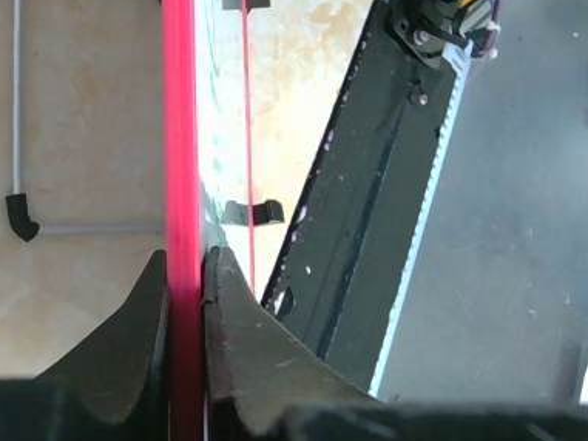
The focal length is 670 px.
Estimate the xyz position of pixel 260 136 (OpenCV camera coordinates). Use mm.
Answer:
(-24, -58, 459)

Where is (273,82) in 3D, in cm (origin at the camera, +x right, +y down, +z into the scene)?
(-1.5, -9.8, 47.2)

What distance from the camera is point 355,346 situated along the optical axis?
506 millimetres

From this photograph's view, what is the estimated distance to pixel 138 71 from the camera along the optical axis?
387mm

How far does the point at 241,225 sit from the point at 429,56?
0.27m

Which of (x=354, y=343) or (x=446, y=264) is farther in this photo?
(x=446, y=264)

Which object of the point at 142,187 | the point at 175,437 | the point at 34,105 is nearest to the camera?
the point at 175,437

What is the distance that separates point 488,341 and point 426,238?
0.408 feet

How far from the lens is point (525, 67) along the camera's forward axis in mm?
725

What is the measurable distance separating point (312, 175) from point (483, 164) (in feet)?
0.76

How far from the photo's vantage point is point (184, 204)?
117 millimetres

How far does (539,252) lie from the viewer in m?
0.71

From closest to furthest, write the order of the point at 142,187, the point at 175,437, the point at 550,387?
1. the point at 175,437
2. the point at 142,187
3. the point at 550,387

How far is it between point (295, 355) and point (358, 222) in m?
0.43

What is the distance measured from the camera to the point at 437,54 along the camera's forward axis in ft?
1.99

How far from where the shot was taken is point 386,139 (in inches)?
21.84

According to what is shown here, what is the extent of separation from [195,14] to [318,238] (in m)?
0.38

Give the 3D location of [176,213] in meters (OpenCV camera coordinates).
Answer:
(-0.021, -0.001, 0.117)

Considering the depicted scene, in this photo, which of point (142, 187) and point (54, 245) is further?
point (142, 187)

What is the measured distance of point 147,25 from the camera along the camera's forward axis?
39.4 cm

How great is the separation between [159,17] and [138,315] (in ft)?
1.10

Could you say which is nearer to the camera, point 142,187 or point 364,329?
point 142,187

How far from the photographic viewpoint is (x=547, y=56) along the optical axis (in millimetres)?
763
